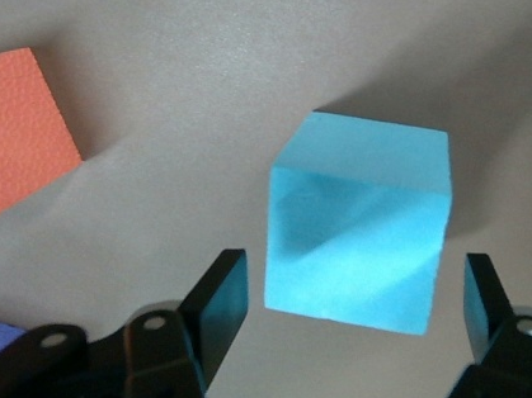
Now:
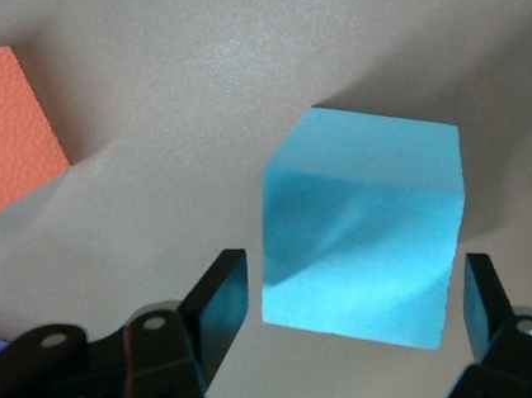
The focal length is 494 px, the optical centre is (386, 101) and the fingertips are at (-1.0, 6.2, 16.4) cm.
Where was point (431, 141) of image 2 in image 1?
[422, 145]
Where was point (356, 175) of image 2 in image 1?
[353, 176]
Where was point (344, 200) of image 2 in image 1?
[342, 199]
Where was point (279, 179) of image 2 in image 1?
[282, 178]
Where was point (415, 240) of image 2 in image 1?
[406, 235]
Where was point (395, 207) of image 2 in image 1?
[389, 205]
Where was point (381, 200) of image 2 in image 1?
[376, 198]
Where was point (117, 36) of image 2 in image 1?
[132, 41]
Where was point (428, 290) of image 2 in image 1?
[417, 281]
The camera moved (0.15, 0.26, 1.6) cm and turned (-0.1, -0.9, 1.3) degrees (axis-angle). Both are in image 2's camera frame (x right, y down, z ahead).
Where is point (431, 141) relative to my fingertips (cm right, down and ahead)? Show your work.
Match in image 1: (422, 145)
Lens distortion: small
Without the rotation = (422, 145) rotated by (0.1, 0.9, -1.3) degrees = (431, 143)
Parallax in y = 143 - 141 = 2 px, too small to triangulate
Depth by eye: about 18.0 cm
Right of the camera = (x - centre x) * depth / focal length = (431 - 386) * 18.0 / 494 = 1.6 cm
Down from the camera = (y - centre y) * depth / focal length = (141 - 101) * 18.0 / 494 = 1.5 cm
Offset = (right, down, depth) - fingertips = (1.6, 1.5, 18.0) - (-1.0, 6.2, 16.4) = (2.6, -4.7, 1.6) cm
Between the fingers? no
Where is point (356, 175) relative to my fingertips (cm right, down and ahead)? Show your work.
Match in image 1: (353, 176)
Lens distortion: small
Without the rotation = (353, 176) rotated by (0.1, 0.9, -1.3) degrees = (362, 176)
Parallax in x = 362 - 356 = 6 px, too small to triangulate
Depth by eye: about 14.9 cm
Right of the camera = (x - centre x) * depth / focal length = (356 - 386) * 14.9 / 494 = -0.9 cm
Down from the camera = (y - centre y) * depth / focal length = (175 - 101) * 14.9 / 494 = 2.2 cm
Offset = (right, down, depth) - fingertips = (-0.9, 2.2, 14.9) - (-1.0, 6.2, 16.4) = (0.1, -4.0, -1.5) cm
Between the fingers? no
